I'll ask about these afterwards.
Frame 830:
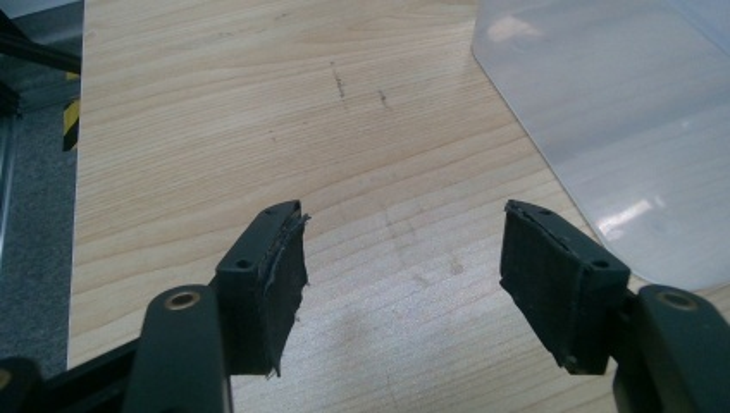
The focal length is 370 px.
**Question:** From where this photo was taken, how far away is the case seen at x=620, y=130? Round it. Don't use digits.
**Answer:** Seven inches.

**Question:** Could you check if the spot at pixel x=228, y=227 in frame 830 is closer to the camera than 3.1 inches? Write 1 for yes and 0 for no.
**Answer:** 0

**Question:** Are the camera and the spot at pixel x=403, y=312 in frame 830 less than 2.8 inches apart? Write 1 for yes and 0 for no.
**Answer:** 0

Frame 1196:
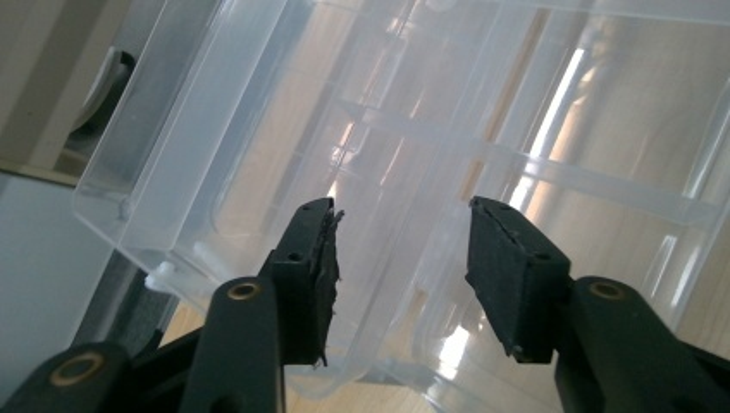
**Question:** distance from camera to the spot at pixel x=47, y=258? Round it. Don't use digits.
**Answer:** Forty-three inches.

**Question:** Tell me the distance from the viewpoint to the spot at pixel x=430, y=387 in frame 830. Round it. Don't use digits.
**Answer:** Five inches.

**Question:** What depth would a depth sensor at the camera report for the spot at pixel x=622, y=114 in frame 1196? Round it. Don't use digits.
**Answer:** Ten inches.

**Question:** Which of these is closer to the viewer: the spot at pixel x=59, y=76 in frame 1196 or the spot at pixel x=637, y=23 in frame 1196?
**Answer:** The spot at pixel x=637, y=23 in frame 1196.

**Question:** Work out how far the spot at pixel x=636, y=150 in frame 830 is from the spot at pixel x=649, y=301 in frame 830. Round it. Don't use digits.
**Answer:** Six inches.

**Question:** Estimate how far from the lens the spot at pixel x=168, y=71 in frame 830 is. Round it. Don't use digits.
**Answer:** Nine inches.

